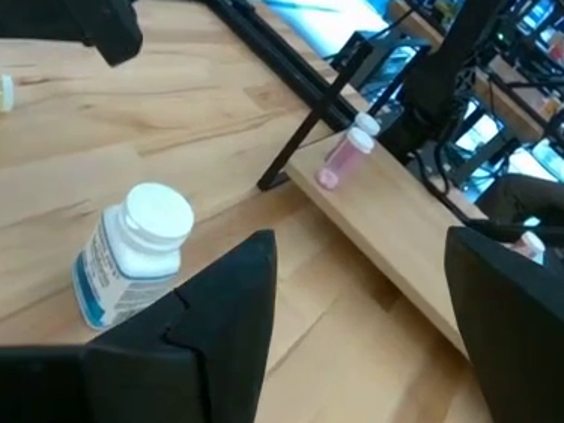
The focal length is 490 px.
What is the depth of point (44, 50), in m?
0.438
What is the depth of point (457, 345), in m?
0.428
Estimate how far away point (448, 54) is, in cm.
57.1
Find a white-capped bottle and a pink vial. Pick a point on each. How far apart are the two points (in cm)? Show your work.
White-capped bottle: at (128, 259), depth: about 26.0 cm
Pink vial: at (357, 145), depth: about 44.2 cm
Offset across the image: about 15.3 cm
Depth offset = 44.2 - 26.0 = 18.2 cm
Straight-line distance = sqrt(offset across the image^2 + depth offset^2) = sqrt(15.3^2 + 18.2^2) = 23.8 cm
